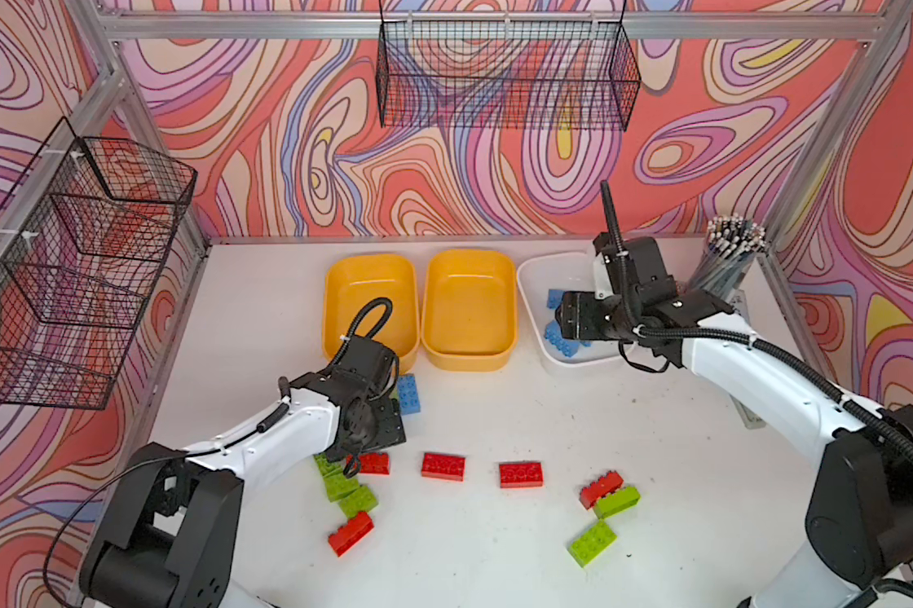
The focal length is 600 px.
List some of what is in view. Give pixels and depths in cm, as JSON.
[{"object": "red lego", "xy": [512, 475], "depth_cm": 90.1}, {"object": "green lego", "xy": [591, 544], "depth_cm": 83.4}, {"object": "red lego", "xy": [348, 536], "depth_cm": 82.4}, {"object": "green lego", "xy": [362, 500], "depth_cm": 86.9}, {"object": "green lego right small", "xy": [623, 499], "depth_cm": 86.7}]
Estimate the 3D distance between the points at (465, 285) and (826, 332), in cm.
67.6
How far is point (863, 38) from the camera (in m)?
0.944
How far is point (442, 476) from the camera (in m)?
0.908
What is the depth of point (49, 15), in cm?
83.8
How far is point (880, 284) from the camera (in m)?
0.956
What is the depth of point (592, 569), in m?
0.825
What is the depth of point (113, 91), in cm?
93.6
